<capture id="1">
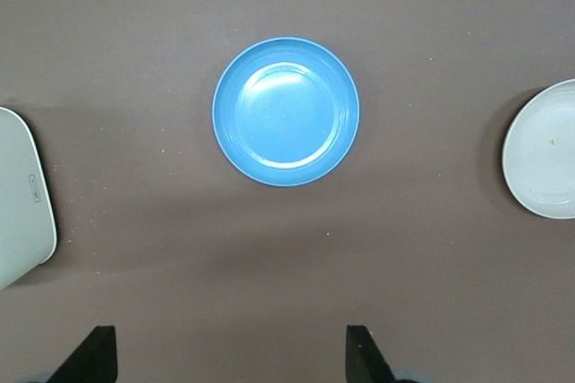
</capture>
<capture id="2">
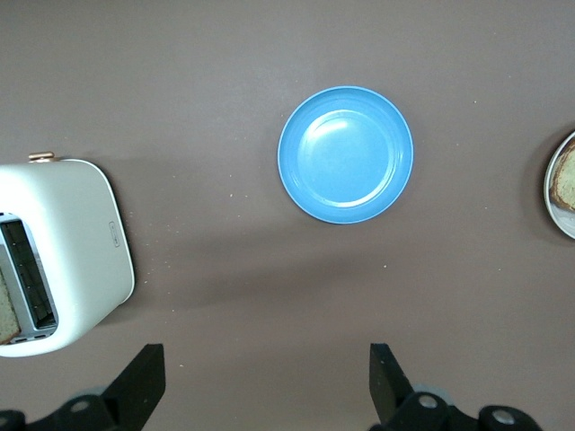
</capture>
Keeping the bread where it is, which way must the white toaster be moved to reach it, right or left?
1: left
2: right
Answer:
2
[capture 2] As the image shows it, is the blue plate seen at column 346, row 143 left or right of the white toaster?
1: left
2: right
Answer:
2
